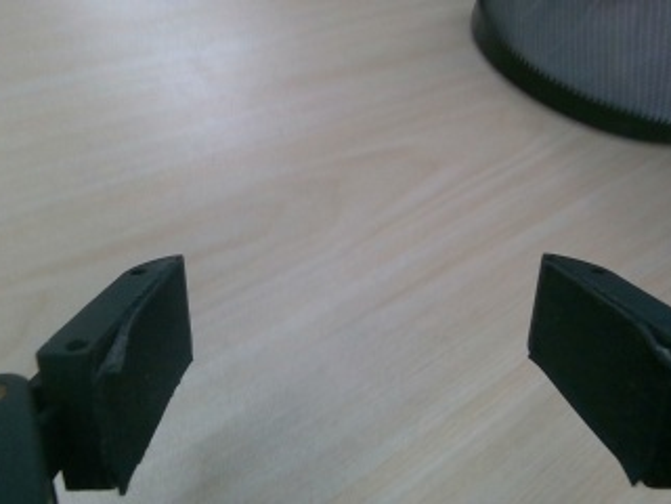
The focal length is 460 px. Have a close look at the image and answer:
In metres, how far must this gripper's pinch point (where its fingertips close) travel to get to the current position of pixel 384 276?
0.072

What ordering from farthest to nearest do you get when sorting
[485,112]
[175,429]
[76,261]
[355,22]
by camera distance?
[355,22]
[485,112]
[76,261]
[175,429]

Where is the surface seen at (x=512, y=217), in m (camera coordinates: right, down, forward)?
(0.082, -0.016, 0.216)

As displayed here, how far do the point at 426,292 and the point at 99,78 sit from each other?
0.194 m

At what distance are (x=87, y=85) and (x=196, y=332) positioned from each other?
15.1cm

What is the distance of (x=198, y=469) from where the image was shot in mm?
133

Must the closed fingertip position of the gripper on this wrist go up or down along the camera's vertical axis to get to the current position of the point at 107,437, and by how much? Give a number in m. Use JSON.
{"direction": "down", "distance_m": 0.019}

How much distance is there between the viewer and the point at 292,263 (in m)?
0.180

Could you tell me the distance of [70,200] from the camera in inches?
7.12

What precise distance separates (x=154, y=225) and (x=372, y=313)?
0.093 meters

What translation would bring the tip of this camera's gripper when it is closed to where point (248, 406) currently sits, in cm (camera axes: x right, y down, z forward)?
(-3.3, 4.2, 3.2)

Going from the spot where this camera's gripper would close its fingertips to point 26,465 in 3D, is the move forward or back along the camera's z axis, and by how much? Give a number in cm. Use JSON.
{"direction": "back", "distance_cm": 6.5}

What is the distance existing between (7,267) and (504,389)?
18.4cm

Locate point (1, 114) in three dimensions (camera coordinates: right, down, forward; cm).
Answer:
(-15.5, -6.4, 20.3)

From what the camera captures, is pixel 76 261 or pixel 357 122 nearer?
pixel 76 261

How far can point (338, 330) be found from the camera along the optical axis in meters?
0.167

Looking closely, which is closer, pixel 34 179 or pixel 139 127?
pixel 34 179

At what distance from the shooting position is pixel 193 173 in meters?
0.200

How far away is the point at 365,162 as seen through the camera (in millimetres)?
222

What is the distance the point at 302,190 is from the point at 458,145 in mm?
91

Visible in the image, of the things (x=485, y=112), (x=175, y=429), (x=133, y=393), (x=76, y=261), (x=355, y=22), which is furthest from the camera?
(x=355, y=22)

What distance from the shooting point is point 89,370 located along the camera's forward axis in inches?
2.41

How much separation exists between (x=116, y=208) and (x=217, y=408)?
9.3 cm

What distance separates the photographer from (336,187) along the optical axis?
0.685 feet

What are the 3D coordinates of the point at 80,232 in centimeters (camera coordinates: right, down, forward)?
(-9.9, -0.8, 17.3)

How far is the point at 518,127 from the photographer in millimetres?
259

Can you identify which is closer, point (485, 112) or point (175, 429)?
point (175, 429)
